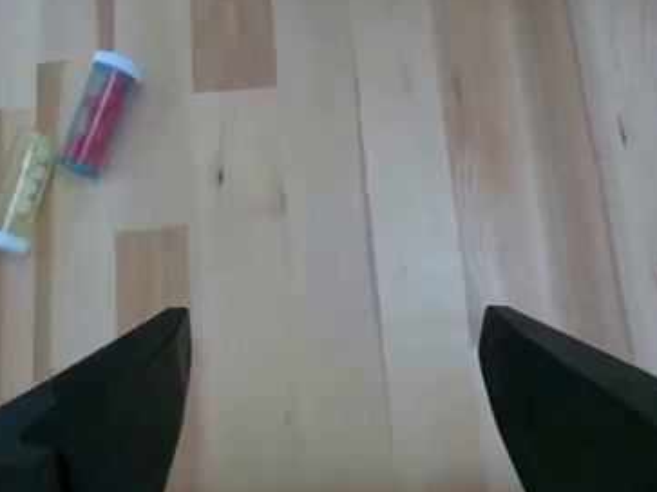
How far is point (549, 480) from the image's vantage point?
3.43 inches

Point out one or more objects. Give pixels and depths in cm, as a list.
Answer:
- yellow-green bottle [19, 192]: 29.1 cm
- pink bottle [98, 111]: 29.5 cm

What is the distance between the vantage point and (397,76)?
32.2 cm

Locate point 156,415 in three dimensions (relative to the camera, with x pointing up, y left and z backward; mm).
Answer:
(-25, 25, -84)

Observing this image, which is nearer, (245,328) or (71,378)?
(71,378)

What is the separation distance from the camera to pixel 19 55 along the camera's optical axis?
31.6 cm

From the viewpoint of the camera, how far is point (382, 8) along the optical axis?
1.079 ft

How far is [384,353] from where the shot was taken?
0.296 meters

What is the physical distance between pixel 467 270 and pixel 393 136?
80mm

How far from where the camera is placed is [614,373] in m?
0.081

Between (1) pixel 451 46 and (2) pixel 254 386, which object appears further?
(1) pixel 451 46

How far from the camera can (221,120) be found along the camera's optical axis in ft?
1.030

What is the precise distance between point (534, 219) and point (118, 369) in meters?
0.271

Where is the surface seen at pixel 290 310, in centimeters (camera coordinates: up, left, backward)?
(-3.2, 2.0, -29.8)

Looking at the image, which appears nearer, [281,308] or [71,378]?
[71,378]

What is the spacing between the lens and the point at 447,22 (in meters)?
0.329

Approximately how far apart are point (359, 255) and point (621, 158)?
0.484 feet

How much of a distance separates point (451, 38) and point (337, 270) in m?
0.143
